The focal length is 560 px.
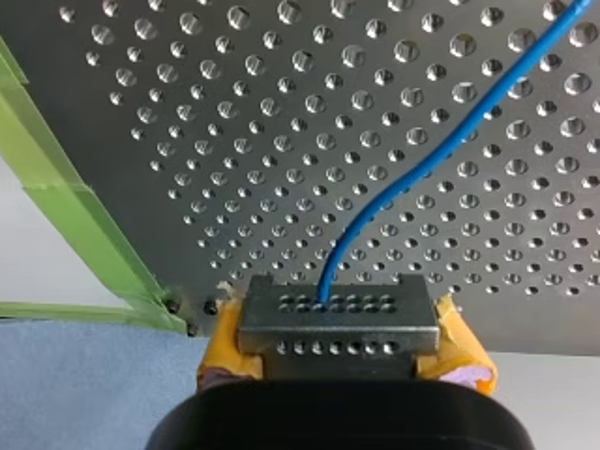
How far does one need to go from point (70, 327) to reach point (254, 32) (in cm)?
34.4

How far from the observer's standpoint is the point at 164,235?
1.100 feet

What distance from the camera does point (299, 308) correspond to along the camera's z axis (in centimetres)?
13.8

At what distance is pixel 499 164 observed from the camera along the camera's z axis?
24.3 cm

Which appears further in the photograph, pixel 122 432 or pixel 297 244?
pixel 122 432

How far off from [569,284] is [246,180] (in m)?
0.178

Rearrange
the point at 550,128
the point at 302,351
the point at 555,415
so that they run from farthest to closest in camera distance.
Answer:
the point at 555,415 > the point at 550,128 > the point at 302,351

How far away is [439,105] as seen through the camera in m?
0.227

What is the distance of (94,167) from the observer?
0.301m

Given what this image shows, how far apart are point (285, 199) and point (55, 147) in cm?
12.0

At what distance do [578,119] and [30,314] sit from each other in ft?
1.401

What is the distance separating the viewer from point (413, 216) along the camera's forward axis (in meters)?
0.278

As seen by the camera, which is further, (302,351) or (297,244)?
(297,244)

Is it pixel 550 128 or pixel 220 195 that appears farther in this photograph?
pixel 220 195

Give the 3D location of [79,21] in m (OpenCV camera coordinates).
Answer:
(-0.088, -0.081, 0.233)

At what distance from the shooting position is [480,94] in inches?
8.61

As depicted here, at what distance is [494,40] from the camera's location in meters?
0.201

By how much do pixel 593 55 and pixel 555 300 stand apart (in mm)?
154

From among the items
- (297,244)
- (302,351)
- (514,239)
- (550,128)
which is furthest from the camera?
(297,244)

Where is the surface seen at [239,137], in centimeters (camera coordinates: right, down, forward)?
(-2.8, -4.0, 26.3)

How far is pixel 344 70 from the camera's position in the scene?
224 millimetres

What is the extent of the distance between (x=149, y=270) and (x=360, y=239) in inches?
5.87

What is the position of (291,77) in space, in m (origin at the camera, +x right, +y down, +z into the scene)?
(-0.003, -0.060, 0.232)
